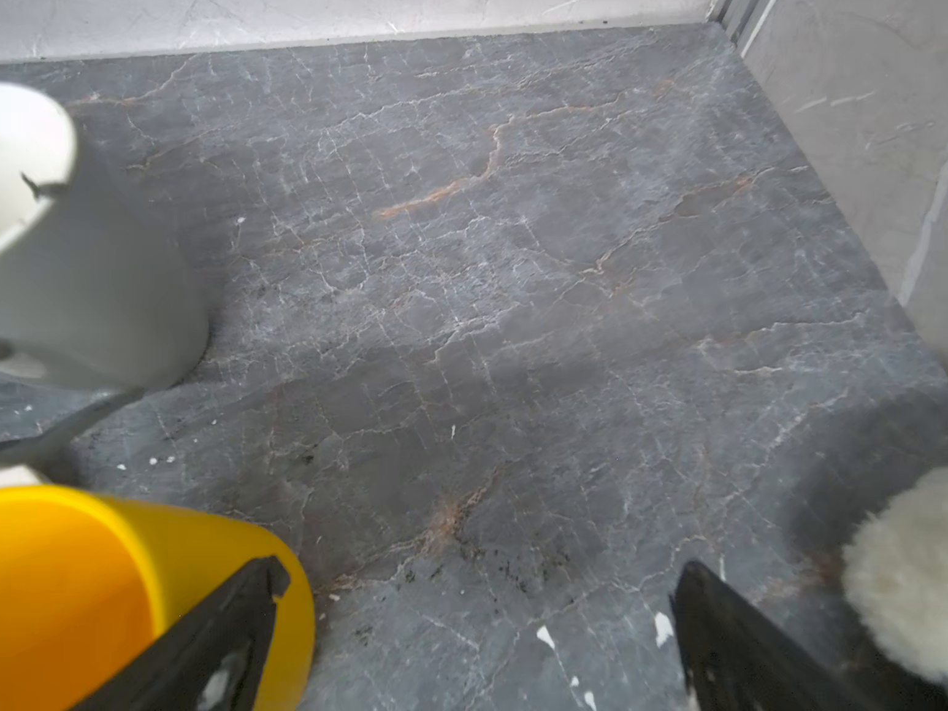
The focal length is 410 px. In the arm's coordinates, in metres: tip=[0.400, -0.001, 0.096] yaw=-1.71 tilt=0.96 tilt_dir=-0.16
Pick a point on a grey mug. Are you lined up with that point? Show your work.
Grey mug: at (54, 290)
Going straight down, the gripper lands at: (475, 581)
Gap right in the image ≈ -0.131 m
Gap up in the image ≈ 0.072 m
Image right, in the arm's axes = (cos(yaw), sin(yaw)) = (cos(-1.71), sin(-1.71)) = (-0.139, -0.990)
Image up, in the arm's axes = (-sin(yaw), cos(yaw)) = (0.990, -0.139)
Move = gap right * image right + gap up * image up = -0.131 * (-0.139, -0.990) + 0.072 * (0.990, -0.139) = (0.089, 0.120) m
New position = tip + move = (0.400, -0.001) + (0.089, 0.120) = (0.489, 0.119) m
Distance to move = sqrt(0.089^2 + 0.120^2) = 0.149 m
Lined up (within 0.02 m)? 0.149 >= 0.02, so no
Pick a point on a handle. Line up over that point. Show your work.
Handle: at (25, 451)
Going straight down, the gripper lands at: (475, 581)
Gap right in the image ≈ -0.201 m
Gap up in the image ≈ 0.047 m
Image right, in the arm's axes = (cos(yaw), sin(yaw)) = (cos(-1.71), sin(-1.71)) = (-0.139, -0.990)
Image up, in the arm's axes = (-sin(yaw), cos(yaw)) = (0.990, -0.139)
Move = gap right * image right + gap up * image up = -0.201 * (-0.139, -0.990) + 0.047 * (0.990, -0.139) = (0.074, 0.192) m
New position = tip + move = (0.400, -0.001) + (0.074, 0.192) = (0.474, 0.191) m
Distance to move = sqrt(0.074^2 + 0.192^2) = 0.206 m
Lined up already (within 0.02 m)? 0.206 >= 0.02, so no
